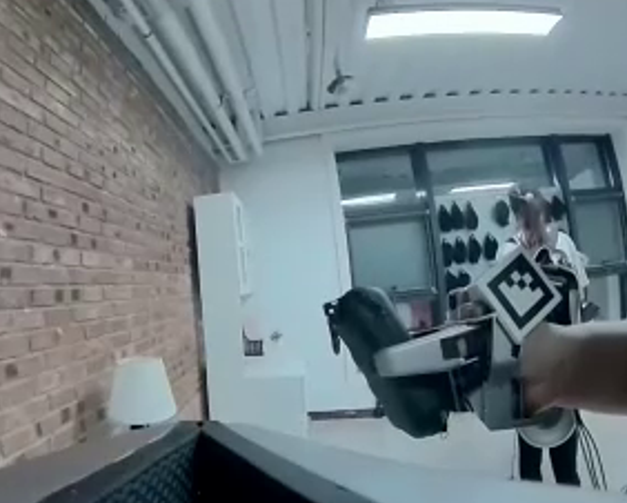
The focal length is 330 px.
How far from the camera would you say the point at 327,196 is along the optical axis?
3294 mm

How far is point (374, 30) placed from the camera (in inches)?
68.14

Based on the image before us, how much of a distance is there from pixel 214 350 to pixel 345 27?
226.3 centimetres

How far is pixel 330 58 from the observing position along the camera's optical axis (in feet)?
8.337

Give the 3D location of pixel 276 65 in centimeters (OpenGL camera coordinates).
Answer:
(-21.9, 148.8, -252.1)

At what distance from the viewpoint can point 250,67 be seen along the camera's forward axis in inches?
97.33

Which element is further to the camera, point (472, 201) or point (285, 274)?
point (472, 201)

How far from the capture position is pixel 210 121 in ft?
7.845

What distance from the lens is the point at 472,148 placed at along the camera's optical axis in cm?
400.9

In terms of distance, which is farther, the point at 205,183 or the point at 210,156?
the point at 210,156

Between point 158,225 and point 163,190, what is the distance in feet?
0.786

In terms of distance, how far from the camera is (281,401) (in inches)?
78.52

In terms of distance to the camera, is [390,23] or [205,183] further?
[205,183]

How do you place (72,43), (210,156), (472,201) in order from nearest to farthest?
(72,43), (210,156), (472,201)

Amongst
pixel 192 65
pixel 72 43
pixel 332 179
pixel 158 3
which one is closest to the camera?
pixel 72 43

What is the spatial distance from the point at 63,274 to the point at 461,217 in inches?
152.68

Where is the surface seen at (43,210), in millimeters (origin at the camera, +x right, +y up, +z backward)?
(-732, 121, -718)

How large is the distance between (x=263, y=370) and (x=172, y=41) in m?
2.030

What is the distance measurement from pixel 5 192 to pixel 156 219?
97.9cm

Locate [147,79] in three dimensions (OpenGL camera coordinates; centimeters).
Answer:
(-87.1, 99.9, -160.2)

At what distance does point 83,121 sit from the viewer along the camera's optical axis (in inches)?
37.20

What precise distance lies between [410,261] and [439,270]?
0.314 metres

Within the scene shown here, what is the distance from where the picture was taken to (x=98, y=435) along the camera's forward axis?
2.824ft
